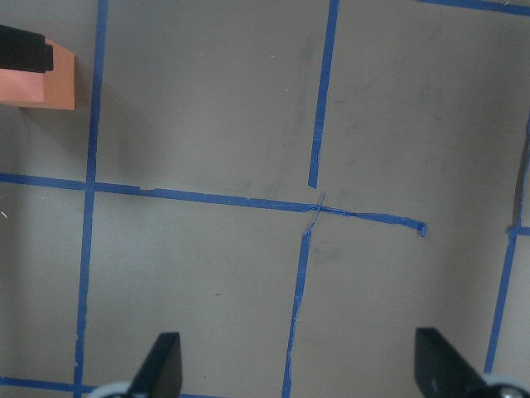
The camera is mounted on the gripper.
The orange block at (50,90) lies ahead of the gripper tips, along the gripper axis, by 21.9 centimetres.
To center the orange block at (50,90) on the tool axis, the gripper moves 22.0 centimetres left and 14.0 centimetres up.
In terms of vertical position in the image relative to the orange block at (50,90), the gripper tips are further down.
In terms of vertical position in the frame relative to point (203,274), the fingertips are further down.
